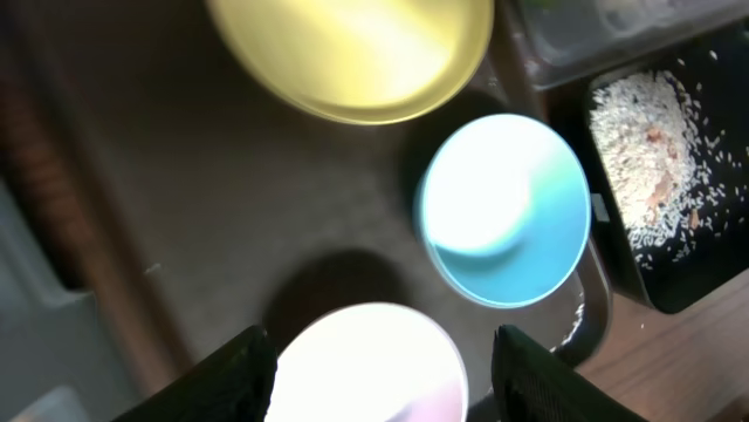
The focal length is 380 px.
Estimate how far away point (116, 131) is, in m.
0.22
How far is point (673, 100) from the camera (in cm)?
33.1
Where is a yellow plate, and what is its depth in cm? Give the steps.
Location: (365, 60)
Opposite edges: (241, 62), (479, 62)
Span in the image = 479 − 241 = 238 px
Actual span ≈ 15.7 cm
Depth = focal length × actual span ÷ span in the image = 380 × 15.7 ÷ 238 = 25.1 cm
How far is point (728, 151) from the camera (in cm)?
34.7
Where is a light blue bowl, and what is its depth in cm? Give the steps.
Location: (506, 274)
Opposite edges: (454, 133), (556, 288)
Span in the image = √((556 − 454)² + (288 − 133)²) = 186 px
Actual span ≈ 12.1 cm
Depth = focal length × actual span ÷ span in the image = 380 × 12.1 ÷ 186 = 24.7 cm
